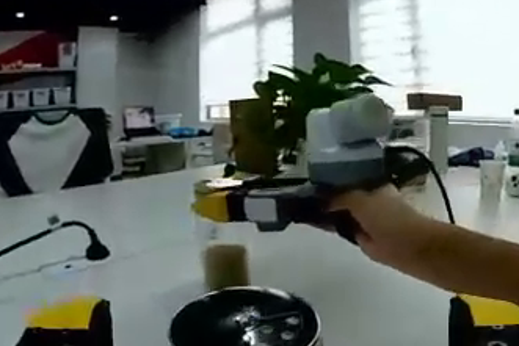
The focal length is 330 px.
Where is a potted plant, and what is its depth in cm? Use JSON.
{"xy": [292, 91], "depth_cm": 89.8}
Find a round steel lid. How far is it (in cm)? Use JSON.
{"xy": [243, 337], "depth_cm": 9.3}
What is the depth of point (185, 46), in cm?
440.1
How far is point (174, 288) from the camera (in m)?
0.343
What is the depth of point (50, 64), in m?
3.872
